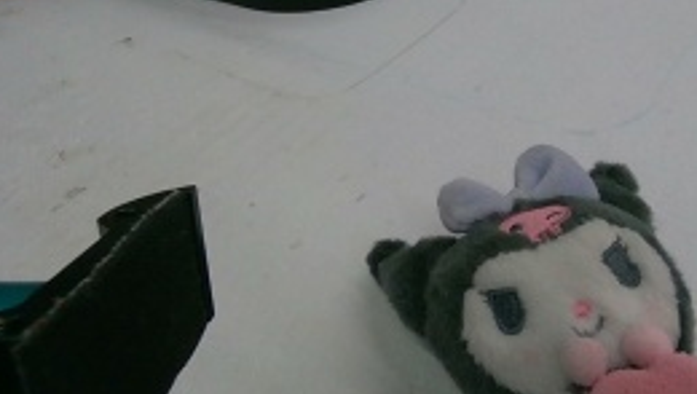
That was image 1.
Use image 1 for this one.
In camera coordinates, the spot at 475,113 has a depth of 26 centimetres.
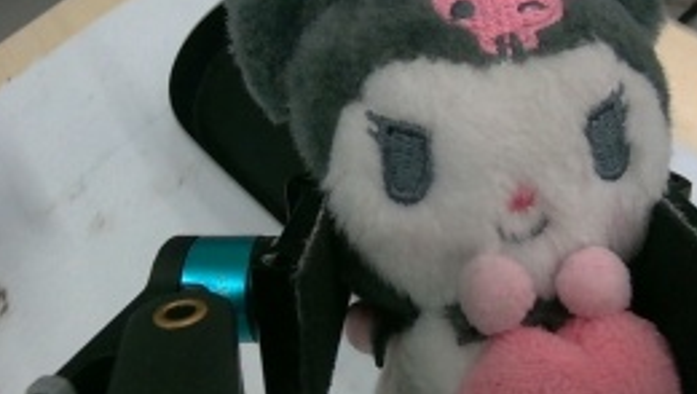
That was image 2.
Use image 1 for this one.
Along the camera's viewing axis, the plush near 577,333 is 12 centimetres out.
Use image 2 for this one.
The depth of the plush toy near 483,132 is 7 centimetres.
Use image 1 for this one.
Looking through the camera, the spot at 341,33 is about 34 centimetres away.
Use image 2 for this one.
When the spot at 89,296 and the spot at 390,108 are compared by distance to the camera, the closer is the spot at 390,108.
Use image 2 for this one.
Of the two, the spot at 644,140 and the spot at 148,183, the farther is the spot at 148,183.
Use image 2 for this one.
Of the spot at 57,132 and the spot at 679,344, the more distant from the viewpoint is the spot at 57,132.
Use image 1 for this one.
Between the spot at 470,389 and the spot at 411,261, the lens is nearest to the spot at 470,389.
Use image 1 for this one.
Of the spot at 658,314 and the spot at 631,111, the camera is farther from the spot at 631,111.
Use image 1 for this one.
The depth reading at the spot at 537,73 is 28 centimetres.
